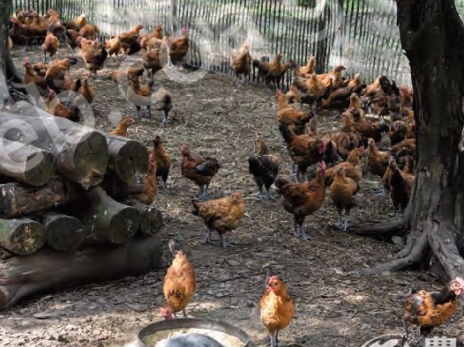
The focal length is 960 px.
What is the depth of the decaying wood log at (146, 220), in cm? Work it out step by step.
Endpoints: (128, 204), (162, 229)
True size ≈ 31.4 cm
Size in the image = √((162 − 128)² + (229 − 204)²) = 42 px
Depth = focal length × true size / size in the image = 960 × 31.4 / 42 = 717.7 cm
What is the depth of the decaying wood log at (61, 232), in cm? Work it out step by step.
Endpoints: (44, 231), (85, 231)
True size ≈ 28.2 cm
Size in the image = 85 − 44 = 41 px
Depth = focal length × true size / size in the image = 960 × 28.2 / 41 = 660.3 cm
